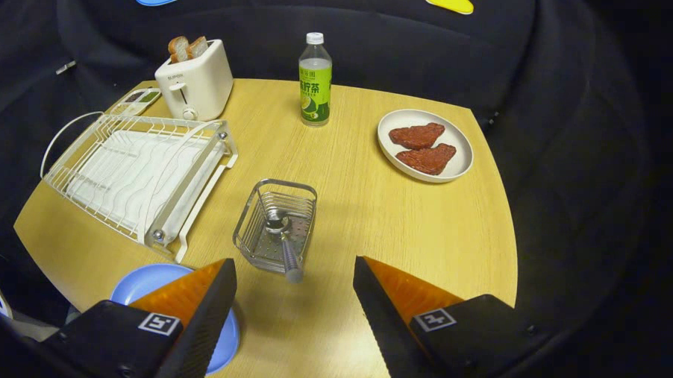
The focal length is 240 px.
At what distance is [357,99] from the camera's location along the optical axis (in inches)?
21.56

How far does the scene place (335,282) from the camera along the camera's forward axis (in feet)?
0.935

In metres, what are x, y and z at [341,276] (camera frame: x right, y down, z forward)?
(0.009, 0.127, 0.290)

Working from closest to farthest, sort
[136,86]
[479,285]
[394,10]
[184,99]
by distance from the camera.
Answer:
[479,285]
[184,99]
[394,10]
[136,86]

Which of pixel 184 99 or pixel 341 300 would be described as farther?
pixel 184 99

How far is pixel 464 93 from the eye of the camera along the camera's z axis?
672 mm

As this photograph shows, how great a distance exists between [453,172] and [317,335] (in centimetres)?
36.3

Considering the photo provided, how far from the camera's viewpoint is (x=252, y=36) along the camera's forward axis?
0.527 m

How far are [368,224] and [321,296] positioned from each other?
0.429ft

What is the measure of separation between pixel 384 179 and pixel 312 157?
0.131m

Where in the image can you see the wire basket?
(276, 225)

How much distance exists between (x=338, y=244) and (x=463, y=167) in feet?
0.915

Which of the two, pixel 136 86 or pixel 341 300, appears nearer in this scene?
pixel 341 300

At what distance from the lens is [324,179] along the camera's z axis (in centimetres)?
39.2

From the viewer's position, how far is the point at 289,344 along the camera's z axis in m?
0.225

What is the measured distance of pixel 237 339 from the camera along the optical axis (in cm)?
20.7

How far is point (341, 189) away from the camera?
382 mm

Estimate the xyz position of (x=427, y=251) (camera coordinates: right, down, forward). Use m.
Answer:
(0.132, 0.103, 0.322)
